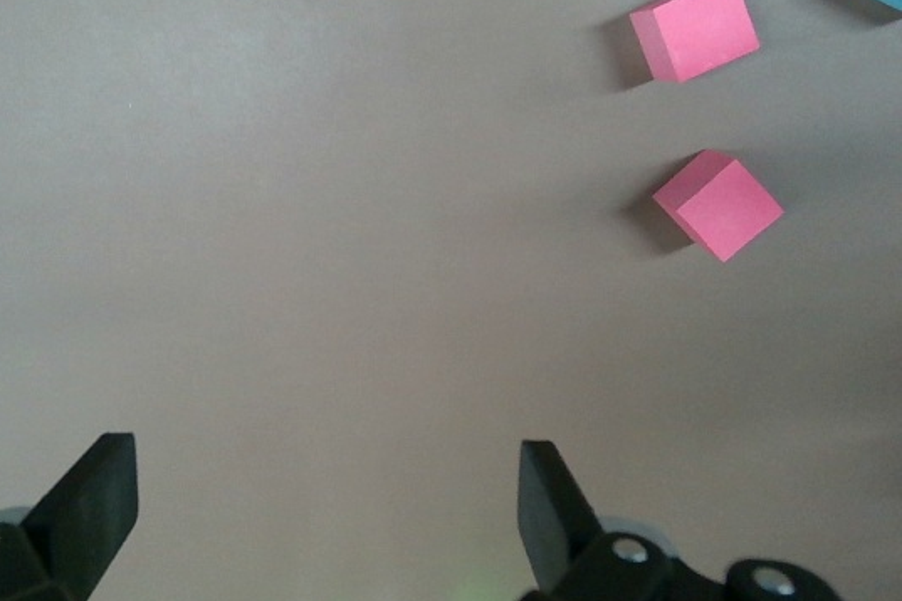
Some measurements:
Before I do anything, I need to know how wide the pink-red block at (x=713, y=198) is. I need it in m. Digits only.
0.077
